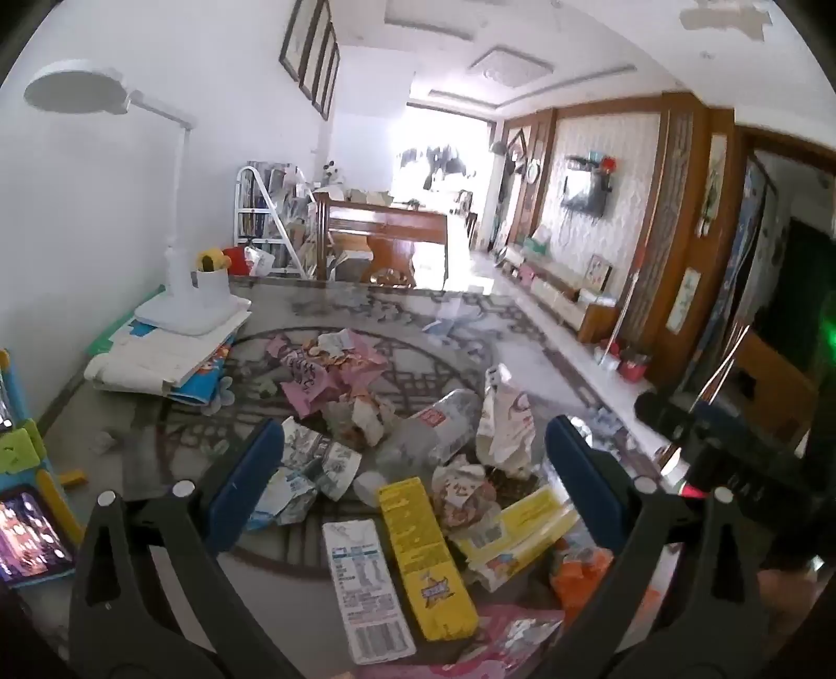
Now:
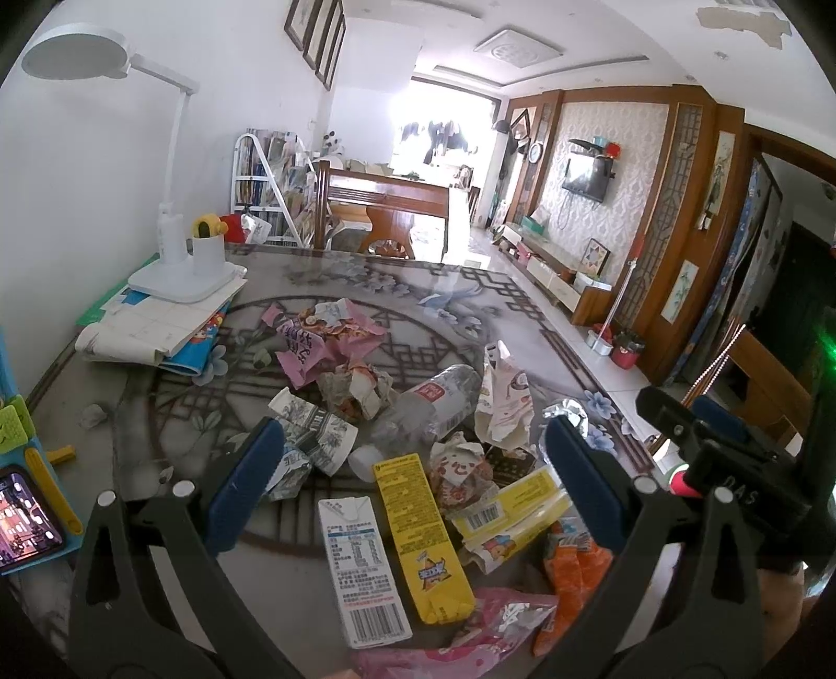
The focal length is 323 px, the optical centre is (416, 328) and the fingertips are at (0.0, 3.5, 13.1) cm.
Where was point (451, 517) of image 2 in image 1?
[454, 537]
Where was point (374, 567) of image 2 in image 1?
[378, 586]
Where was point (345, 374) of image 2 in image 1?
[348, 402]
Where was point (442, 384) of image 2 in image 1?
[443, 409]
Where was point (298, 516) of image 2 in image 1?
[305, 540]
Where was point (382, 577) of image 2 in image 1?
[386, 596]
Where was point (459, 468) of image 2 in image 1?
[460, 490]
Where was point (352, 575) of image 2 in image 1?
[356, 594]
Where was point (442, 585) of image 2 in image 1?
[445, 602]
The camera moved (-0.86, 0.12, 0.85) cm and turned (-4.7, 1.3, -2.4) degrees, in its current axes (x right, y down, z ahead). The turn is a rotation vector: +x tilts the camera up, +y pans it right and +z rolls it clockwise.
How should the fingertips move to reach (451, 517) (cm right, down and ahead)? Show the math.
In image 1: (454, 537)
Lens distortion: too large to triangulate
Depth by eye ≈ 21.4 cm
Right of the camera ≈ 2.7 cm
Down from the camera ≈ 14.4 cm
From the fingertips = (right, down, depth) − fingertips = (2.7, 14.4, 21.4) − (0.0, 3.5, 13.1) = (2.7, 10.9, 8.3) cm
If I closed now, would that point be between the fingertips? no
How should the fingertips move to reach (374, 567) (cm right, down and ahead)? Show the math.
In image 1: (378, 586)
Lens distortion: too large to triangulate
Depth by eye ≈ 16.0 cm
Right of the camera ≈ -2.6 cm
Down from the camera ≈ 15.1 cm
From the fingertips = (right, down, depth) − fingertips = (-2.6, 15.1, 16.0) − (0.0, 3.5, 13.1) = (-2.6, 11.6, 2.9) cm
If I closed now, would that point be between the fingertips? no
